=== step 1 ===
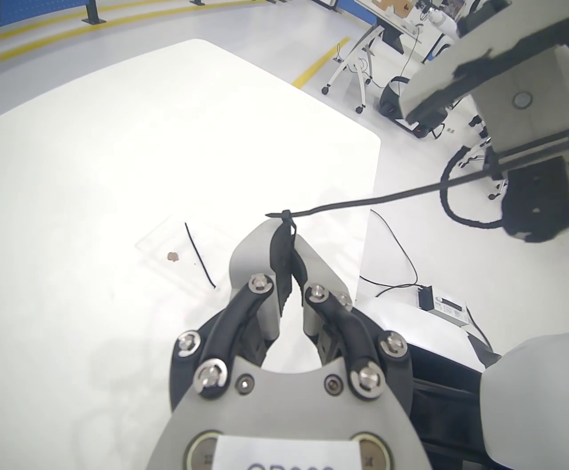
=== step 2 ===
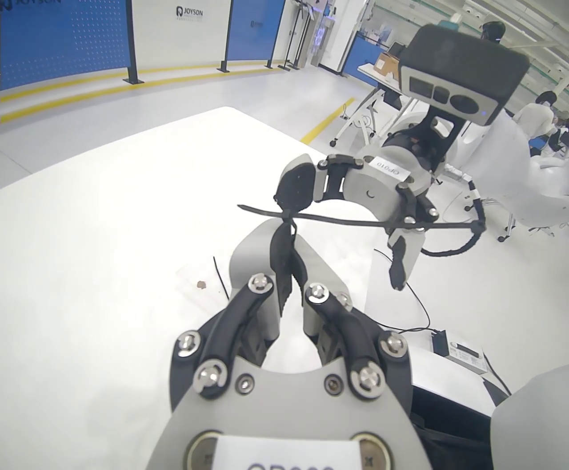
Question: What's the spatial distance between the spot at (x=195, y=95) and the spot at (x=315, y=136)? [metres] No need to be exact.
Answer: 1.4 metres

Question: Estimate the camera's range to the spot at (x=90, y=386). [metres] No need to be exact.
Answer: 0.2 metres

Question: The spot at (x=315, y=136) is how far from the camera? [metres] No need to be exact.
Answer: 2.4 metres

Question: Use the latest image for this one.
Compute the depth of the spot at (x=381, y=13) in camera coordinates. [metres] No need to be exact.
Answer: 4.1 metres

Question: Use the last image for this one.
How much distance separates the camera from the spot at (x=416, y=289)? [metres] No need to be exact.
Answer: 1.4 metres

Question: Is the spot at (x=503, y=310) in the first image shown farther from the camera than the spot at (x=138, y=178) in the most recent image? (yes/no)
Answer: yes

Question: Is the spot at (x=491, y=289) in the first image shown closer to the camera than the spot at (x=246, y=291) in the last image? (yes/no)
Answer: no

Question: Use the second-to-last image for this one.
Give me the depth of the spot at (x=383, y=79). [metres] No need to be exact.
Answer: 2.8 metres

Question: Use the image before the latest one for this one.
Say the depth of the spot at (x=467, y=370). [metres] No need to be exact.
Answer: 0.6 metres

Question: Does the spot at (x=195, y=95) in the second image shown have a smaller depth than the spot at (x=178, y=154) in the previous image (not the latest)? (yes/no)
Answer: no

